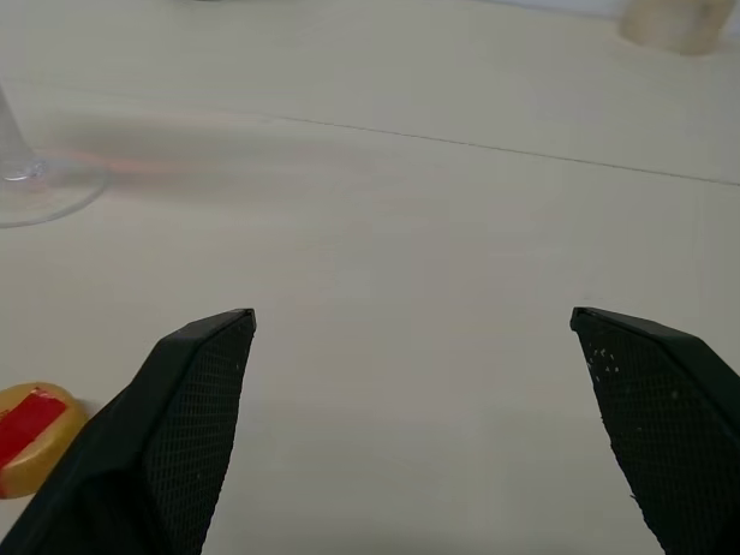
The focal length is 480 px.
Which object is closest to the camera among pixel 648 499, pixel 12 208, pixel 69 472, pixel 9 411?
pixel 69 472

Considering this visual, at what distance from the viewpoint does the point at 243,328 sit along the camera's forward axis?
0.311 feet

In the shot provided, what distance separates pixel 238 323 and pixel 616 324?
7.1 cm

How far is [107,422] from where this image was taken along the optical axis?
2.36 inches

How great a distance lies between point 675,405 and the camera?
0.230 ft

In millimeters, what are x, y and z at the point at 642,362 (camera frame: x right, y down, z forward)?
(45, 14, 78)

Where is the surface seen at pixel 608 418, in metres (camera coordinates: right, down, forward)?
(0.045, 0.027, 0.090)

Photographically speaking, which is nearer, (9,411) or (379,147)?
(9,411)

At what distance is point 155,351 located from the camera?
7.3 cm

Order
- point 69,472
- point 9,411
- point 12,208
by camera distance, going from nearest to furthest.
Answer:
1. point 69,472
2. point 9,411
3. point 12,208

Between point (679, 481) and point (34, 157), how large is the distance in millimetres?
320

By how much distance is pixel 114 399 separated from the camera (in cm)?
7.0

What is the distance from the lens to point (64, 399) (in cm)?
15.8

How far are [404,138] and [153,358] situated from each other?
0.961ft

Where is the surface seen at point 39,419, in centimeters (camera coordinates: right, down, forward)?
(-10.7, 4.6, 15.2)

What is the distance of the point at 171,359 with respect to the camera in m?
0.071

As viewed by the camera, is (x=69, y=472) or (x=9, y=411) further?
(x=9, y=411)

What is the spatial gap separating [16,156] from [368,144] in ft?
0.681

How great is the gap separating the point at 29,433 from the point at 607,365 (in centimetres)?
16.7

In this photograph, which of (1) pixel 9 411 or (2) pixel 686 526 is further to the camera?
(1) pixel 9 411

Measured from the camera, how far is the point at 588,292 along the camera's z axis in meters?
0.230

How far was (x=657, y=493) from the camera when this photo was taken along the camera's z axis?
0.075 m
